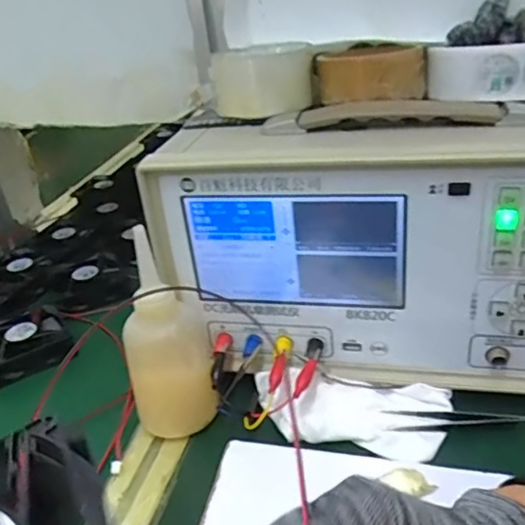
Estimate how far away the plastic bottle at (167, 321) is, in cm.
41.3
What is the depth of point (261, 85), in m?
0.434
